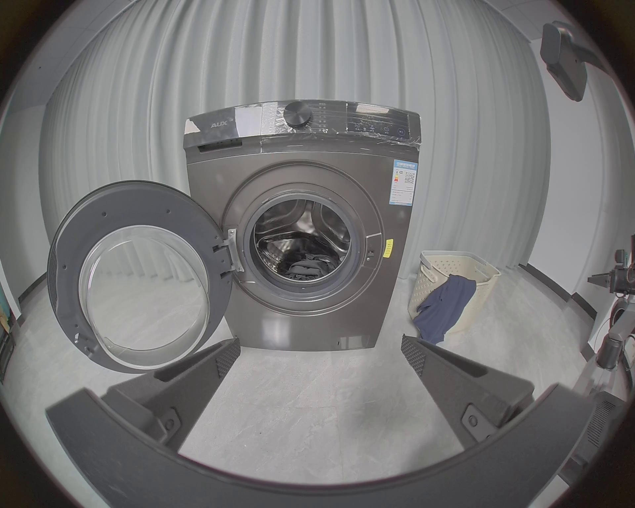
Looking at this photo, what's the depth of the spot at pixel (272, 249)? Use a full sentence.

The camera is separated from the spot at pixel (272, 249) by 80.7 cm.

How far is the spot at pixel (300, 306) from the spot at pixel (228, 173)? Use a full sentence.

The actual distance between the spot at pixel (300, 306) and the spot at pixel (228, 173) is close to 44.1 cm.

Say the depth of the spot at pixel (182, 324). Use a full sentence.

The estimated depth of the spot at pixel (182, 324) from the camera is 35.0 cm.

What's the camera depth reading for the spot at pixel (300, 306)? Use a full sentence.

The spot at pixel (300, 306) appears at a camera distance of 54.9 cm.

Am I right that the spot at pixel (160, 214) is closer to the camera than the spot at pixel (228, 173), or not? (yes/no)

yes

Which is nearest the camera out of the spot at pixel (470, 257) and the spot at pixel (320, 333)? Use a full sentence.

Of the spot at pixel (470, 257) and the spot at pixel (320, 333), nearest the camera position is the spot at pixel (320, 333).

